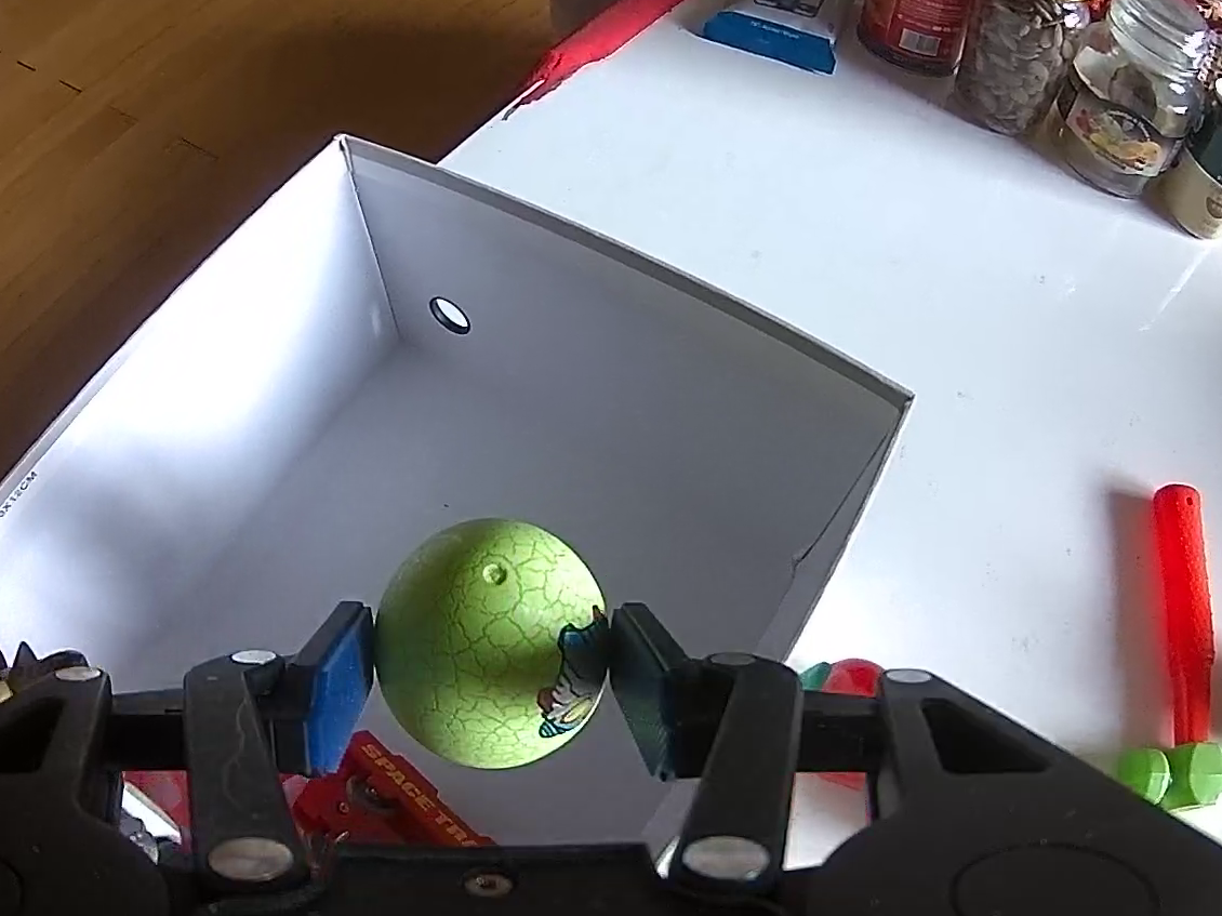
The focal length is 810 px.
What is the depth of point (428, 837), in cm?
22.0
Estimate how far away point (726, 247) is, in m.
0.371
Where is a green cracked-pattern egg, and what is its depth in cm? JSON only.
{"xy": [490, 644], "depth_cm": 11.9}
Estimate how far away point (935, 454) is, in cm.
30.6
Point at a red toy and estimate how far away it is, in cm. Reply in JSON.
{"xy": [414, 793], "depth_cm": 23.0}
